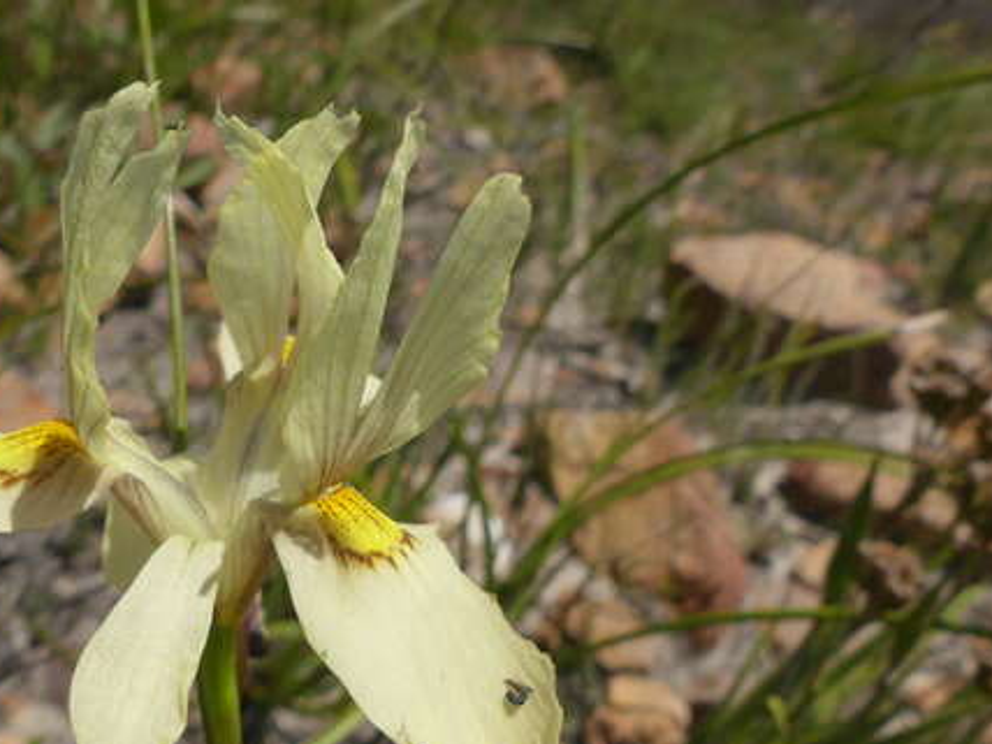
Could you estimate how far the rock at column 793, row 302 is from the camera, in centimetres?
43.1
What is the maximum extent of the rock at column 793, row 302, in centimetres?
7.5
